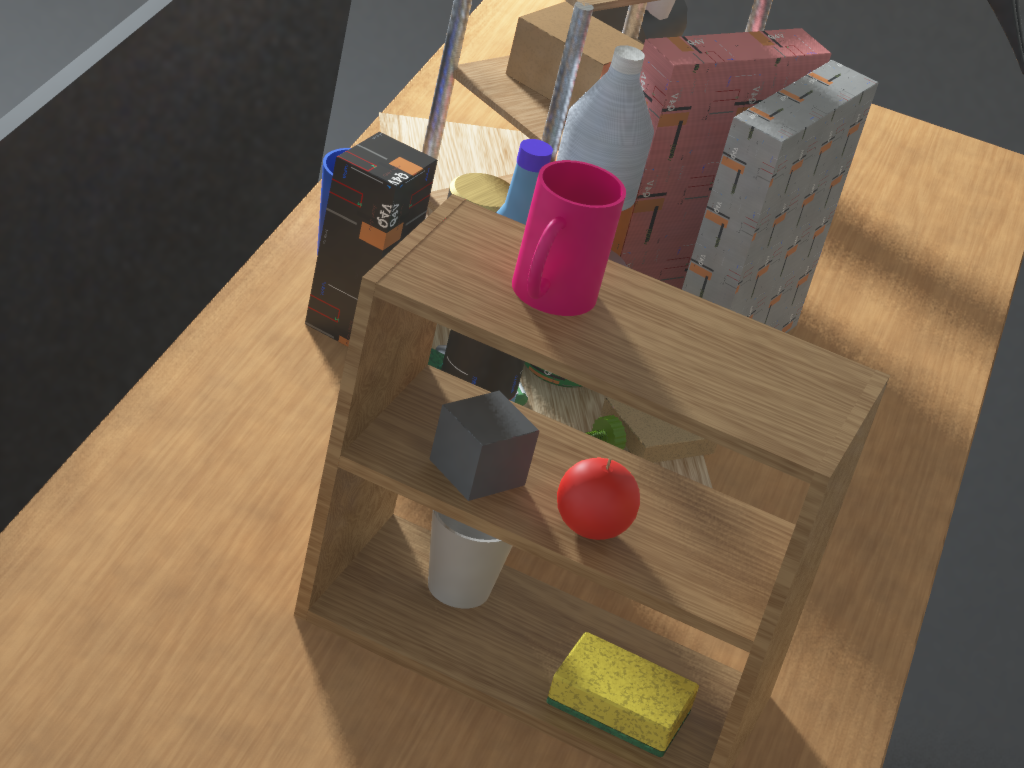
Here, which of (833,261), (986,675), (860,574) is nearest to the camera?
(860,574)

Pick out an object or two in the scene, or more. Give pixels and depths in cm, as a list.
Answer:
- cube (483,445): 175.0 cm
- mug (568,237): 167.9 cm

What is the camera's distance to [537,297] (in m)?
1.685

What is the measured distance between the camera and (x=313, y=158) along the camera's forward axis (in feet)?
10.548

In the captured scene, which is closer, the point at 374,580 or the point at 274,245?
the point at 374,580

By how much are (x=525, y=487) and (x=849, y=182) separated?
1.070m

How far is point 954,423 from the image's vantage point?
2355 millimetres

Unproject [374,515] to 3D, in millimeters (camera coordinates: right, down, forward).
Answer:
(-120, 115, 1961)

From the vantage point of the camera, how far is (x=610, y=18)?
2.693 metres

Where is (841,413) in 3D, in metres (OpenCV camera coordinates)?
(0.247, 0.022, 1.690)

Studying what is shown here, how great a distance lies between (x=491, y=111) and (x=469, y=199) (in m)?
0.426

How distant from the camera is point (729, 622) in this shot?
1.726 meters

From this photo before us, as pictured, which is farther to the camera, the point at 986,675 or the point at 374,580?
the point at 986,675

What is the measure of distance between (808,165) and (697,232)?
0.190 metres

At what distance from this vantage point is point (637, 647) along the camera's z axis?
1938mm

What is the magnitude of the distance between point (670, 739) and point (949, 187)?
3.850ft

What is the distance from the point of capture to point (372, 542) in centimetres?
197.9

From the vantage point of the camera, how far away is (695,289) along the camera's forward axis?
2.248 meters
